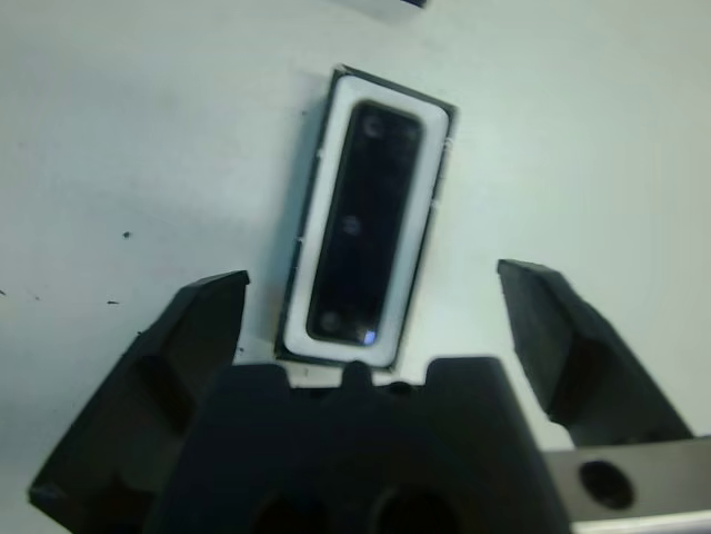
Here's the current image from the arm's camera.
* **excess range of pixel [640, 50] relative to pixel [210, 21]:** 52 millimeters
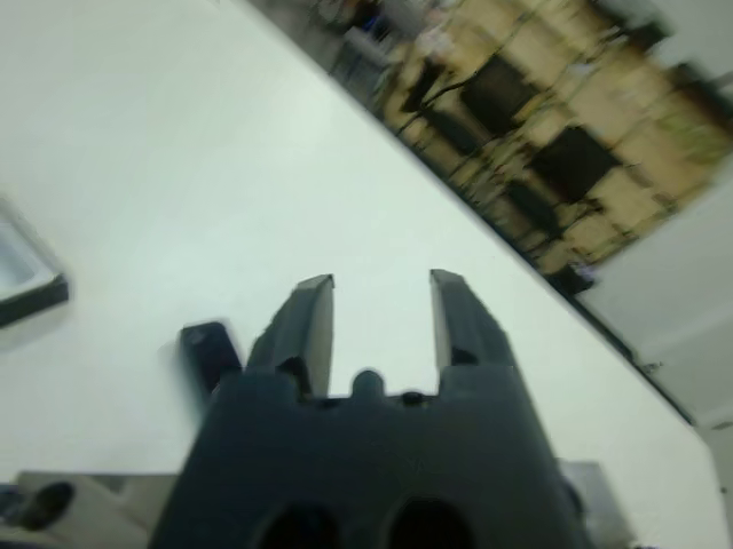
* **excess range of pixel [113, 217] relative to pixel [201, 352]:** 41 millimeters
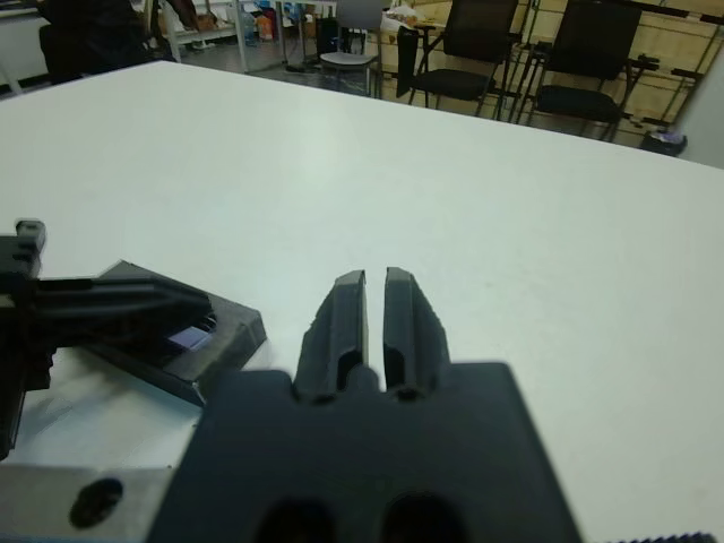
* **excess range of pixel [655, 139] relative to pixel [278, 264]:** 1987 millimeters
